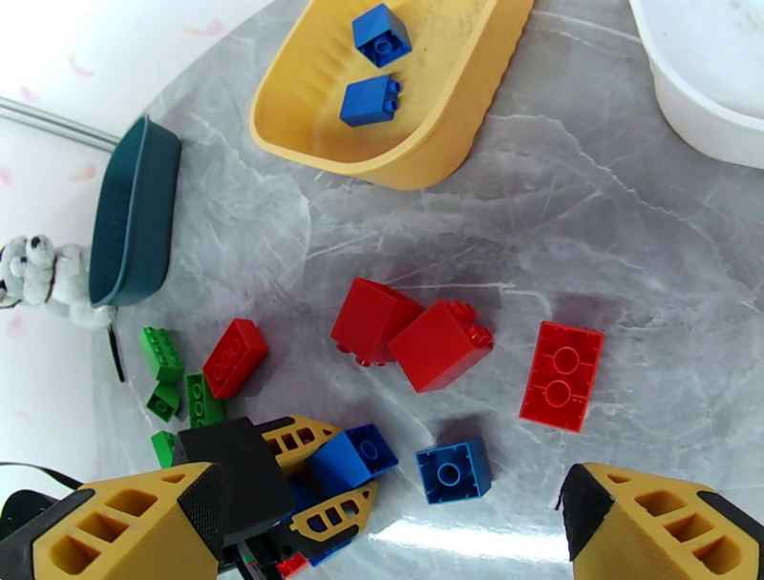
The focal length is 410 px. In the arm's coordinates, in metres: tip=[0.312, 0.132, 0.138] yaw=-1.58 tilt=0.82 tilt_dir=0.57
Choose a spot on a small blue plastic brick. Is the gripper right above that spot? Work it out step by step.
Small blue plastic brick: pixel (455, 472)
Where the gripper would land: (521, 422)
Error right in the image: about -0.034 m
Error up in the image: about -0.027 m
Image right, in the arm's axes = (cos(yaw), sin(yaw)) = (cos(-1.58), sin(-1.58)) = (-0.009, -1.000)
Image up, in the arm's axes = (-sin(yaw), cos(yaw)) = (1.000, -0.009)
Move = error right * image right + error up * image up = -0.034 * (-0.009, -1.000) + (-0.027) * (1.000, -0.009) = (-0.027, 0.034) m
Target = tip + move = (0.312, 0.132) + (-0.027, 0.034) = (0.285, 0.166) m
Distance to move = sqrt((-0.027)^2 + 0.034^2) = 0.043 m
Lined up (within 0.02 m)? 0.043 >= 0.02, so no
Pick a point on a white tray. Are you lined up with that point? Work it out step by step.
White tray: pixel (690, 69)
Where the gripper would land: (521, 422)
Error right in the image: about 0.140 m
Error up in the image: about 0.193 m
Image right, in the arm's axes = (cos(yaw), sin(yaw)) = (cos(-1.58), sin(-1.58)) = (-0.009, -1.000)
Image up, in the arm's axes = (-sin(yaw), cos(yaw)) = (1.000, -0.009)
Move = error right * image right + error up * image up = 0.140 * (-0.009, -1.000) + 0.193 * (1.000, -0.009) = (0.192, -0.142) m
Target = tip + move = (0.312, 0.132) + (0.192, -0.142) = (0.504, -0.010) m
Distance to move = sqrt(0.192^2 + (-0.142)^2) = 0.239 m
Lined up (within 0.02 m)? 0.239 >= 0.02, so no
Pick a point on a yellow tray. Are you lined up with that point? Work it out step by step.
Yellow tray: pixel (290, 103)
Where the gripper would land: (521, 422)
Error right in the image: about -0.142 m
Error up in the image: about 0.224 m
Image right, in the arm's axes = (cos(yaw), sin(yaw)) = (cos(-1.58), sin(-1.58)) = (-0.009, -1.000)
Image up, in the arm's axes = (-sin(yaw), cos(yaw)) = (1.000, -0.009)
Move = error right * image right + error up * image up = -0.142 * (-0.009, -1.000) + 0.224 * (1.000, -0.009) = (0.225, 0.140) m
Target = tip + move = (0.312, 0.132) + (0.225, 0.140) = (0.537, 0.272) m
Distance to move = sqrt(0.225^2 + 0.140^2) = 0.265 m
Lined up (within 0.02 m)? 0.265 >= 0.02, so no
